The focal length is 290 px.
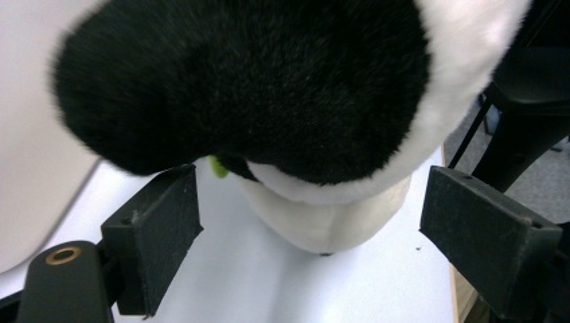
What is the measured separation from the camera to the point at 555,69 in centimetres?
32.1

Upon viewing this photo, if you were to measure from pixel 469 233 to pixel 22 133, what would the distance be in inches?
12.94

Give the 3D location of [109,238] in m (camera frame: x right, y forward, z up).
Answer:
(-0.041, 0.067, -0.018)

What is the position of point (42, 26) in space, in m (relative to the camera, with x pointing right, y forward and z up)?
(-0.287, 0.342, 0.160)

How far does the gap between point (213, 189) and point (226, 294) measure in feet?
0.28

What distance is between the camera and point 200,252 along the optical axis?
220mm

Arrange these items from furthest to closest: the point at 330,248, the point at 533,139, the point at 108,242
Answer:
the point at 533,139 → the point at 330,248 → the point at 108,242

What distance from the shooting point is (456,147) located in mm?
1190

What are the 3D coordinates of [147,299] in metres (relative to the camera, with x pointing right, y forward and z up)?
(-0.035, 0.073, -0.035)

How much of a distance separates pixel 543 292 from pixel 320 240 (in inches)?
3.60

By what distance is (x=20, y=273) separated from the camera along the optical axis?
0.663ft

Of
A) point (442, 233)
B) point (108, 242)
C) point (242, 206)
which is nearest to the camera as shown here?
point (108, 242)

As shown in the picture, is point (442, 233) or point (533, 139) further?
point (533, 139)

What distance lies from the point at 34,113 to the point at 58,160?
71 millimetres

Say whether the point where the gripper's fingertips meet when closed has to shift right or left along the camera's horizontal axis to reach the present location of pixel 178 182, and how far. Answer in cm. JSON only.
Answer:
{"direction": "left", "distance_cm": 4.2}

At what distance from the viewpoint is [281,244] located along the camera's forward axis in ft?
0.75

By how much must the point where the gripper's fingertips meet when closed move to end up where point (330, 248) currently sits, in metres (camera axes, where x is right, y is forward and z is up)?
(0.014, 0.042, -0.038)

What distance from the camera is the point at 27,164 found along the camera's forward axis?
231mm

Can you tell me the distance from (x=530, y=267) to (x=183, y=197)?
0.307 feet

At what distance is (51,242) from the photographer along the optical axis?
215 millimetres

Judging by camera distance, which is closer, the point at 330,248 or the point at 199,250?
the point at 330,248

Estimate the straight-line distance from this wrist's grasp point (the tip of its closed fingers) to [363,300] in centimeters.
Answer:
14.1

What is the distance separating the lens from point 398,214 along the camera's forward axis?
0.25 m

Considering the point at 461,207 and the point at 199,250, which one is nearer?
the point at 461,207

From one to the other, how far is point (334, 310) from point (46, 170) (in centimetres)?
24.4

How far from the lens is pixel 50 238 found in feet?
0.71

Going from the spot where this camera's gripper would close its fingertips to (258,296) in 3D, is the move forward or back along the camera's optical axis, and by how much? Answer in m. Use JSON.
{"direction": "forward", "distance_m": 0.092}
